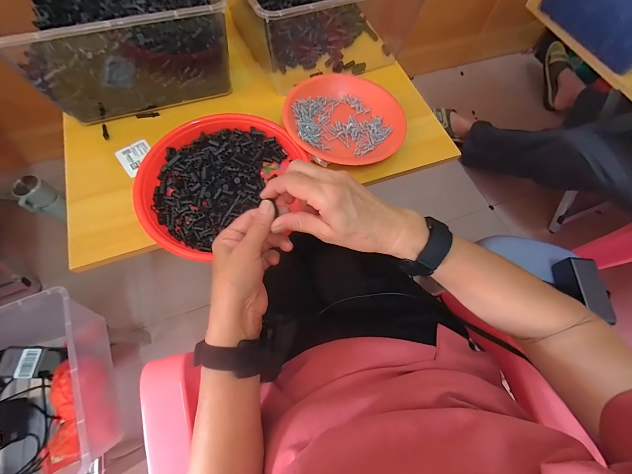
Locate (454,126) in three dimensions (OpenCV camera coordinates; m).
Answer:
(0.532, -0.423, 1.099)

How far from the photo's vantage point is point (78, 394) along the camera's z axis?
43.9 centimetres

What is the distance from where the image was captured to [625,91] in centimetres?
57.9

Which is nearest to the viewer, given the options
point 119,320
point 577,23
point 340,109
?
point 340,109

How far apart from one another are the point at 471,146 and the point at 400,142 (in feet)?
2.410

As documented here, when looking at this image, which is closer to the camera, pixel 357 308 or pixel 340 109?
pixel 357 308

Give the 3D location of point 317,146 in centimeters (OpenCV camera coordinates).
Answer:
(0.2, -14.3, 45.2)

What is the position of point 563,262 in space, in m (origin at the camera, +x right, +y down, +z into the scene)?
(0.514, 0.052, 0.596)

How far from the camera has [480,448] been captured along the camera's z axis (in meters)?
0.209

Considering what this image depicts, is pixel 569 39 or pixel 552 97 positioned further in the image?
pixel 552 97

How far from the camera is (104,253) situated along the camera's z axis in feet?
1.357

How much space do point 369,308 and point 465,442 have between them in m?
0.225

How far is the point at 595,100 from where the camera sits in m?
1.132

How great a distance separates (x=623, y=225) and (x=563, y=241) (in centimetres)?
26.0

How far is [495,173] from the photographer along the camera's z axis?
101.4 cm

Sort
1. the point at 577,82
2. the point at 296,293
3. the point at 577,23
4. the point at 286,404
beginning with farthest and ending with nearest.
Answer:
the point at 577,82
the point at 577,23
the point at 296,293
the point at 286,404

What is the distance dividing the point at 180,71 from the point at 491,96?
1.414 m

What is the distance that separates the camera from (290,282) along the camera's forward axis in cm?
43.1

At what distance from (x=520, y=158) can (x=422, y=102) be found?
58.4 cm

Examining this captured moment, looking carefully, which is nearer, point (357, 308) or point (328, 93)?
point (357, 308)

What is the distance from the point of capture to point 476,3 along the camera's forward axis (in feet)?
3.644

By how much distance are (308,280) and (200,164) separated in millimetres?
233

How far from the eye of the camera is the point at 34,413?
0.548 m
